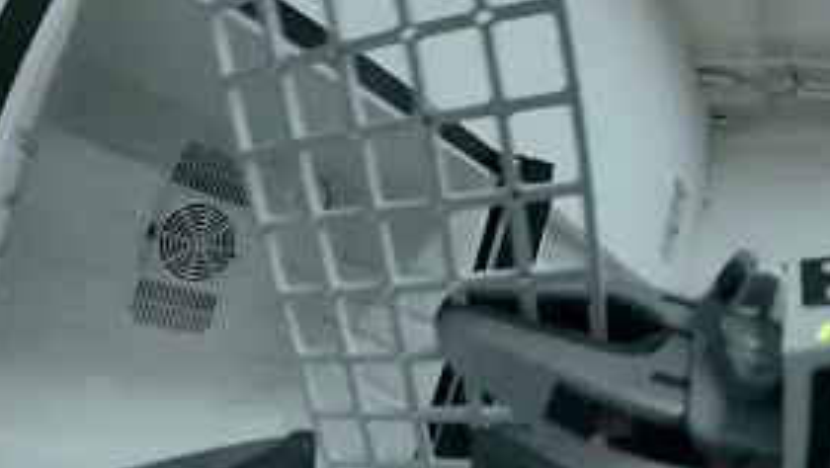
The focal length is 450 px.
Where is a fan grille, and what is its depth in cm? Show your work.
Position in the image: (194, 247)
Opposite edges: (158, 242), (235, 242)
Size in the image = 235 − 158 = 77 px
Physical size ≈ 8.1 cm
Distance = focal length × physical size ÷ size in the image = 450 × 8.1 ÷ 77 = 47.3 cm
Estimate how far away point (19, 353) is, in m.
0.34
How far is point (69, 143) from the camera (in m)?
0.36
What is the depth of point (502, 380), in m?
0.17
